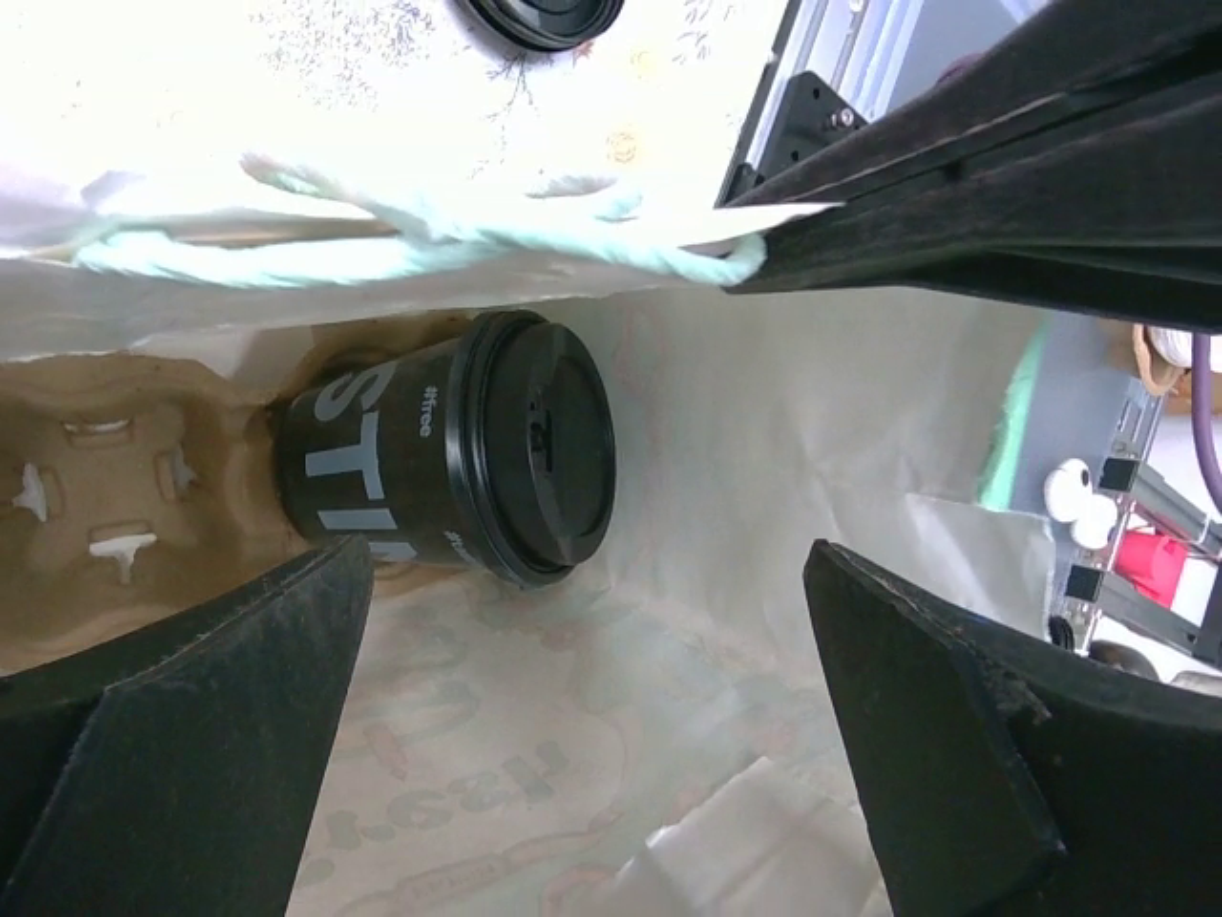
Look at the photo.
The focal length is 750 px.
What length does the black cup have, in mm? Answer: 115 mm.
Looking at the picture, what's the actual width of the black cup, in mm? Answer: 74 mm.
